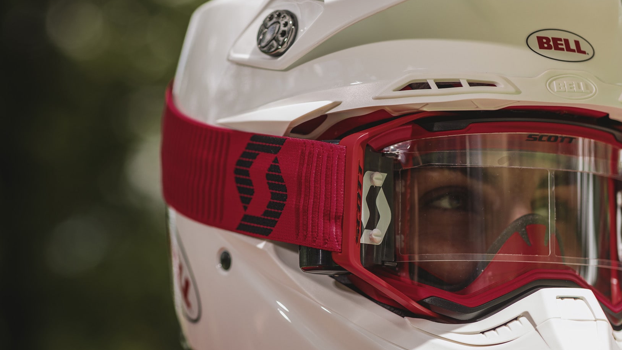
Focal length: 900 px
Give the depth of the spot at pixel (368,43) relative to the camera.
0.382 m
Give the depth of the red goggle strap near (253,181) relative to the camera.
0.385 m
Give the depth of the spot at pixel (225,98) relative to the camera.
0.411 m
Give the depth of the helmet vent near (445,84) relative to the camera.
0.369 m
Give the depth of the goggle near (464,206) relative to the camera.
0.382 m
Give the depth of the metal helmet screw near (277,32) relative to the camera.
0.395 m
